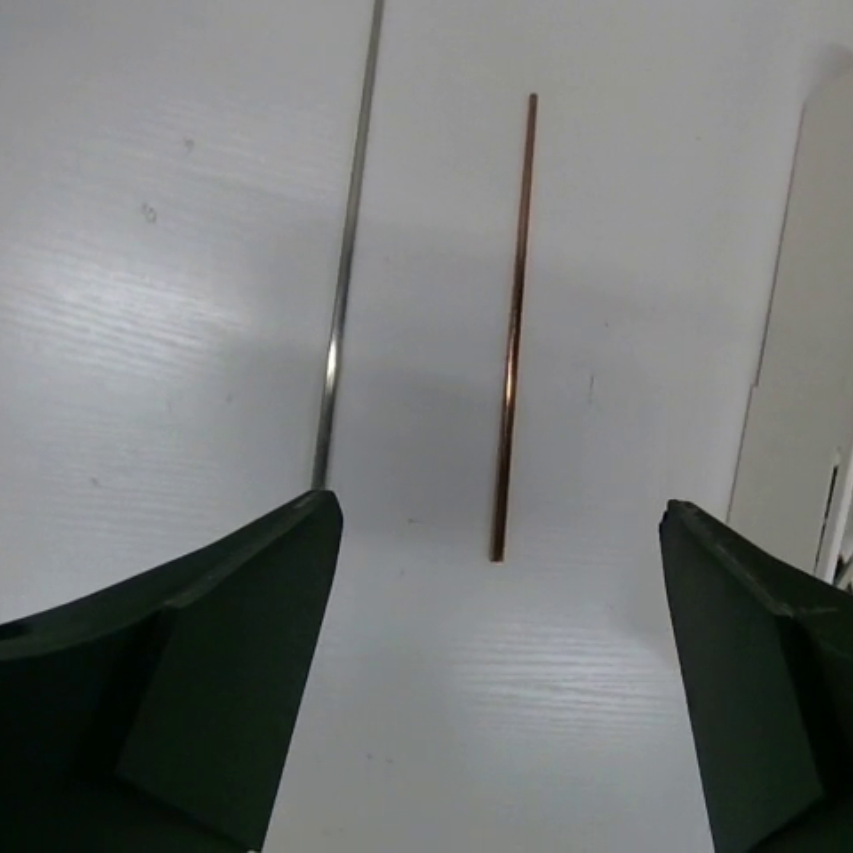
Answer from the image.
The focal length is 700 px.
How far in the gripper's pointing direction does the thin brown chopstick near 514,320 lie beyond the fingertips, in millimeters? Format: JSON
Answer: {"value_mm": 179}
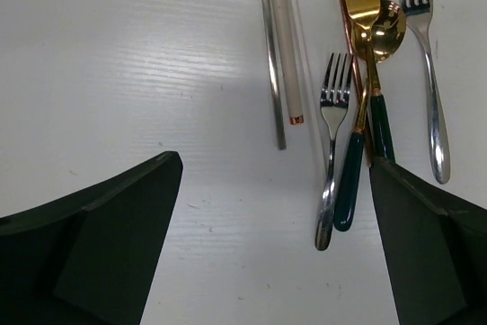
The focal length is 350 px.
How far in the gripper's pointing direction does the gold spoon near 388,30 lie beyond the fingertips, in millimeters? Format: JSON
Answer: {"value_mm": 132}
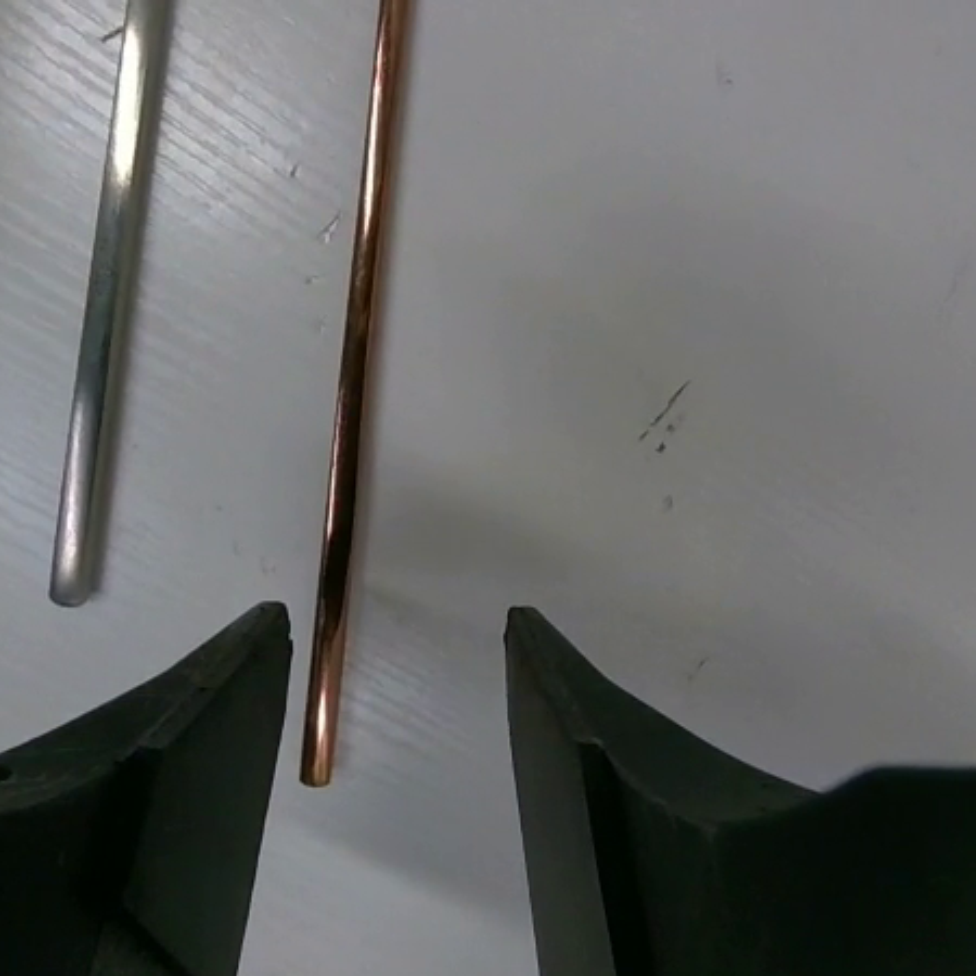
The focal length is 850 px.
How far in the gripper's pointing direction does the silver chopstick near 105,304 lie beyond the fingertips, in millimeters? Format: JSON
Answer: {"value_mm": 45}
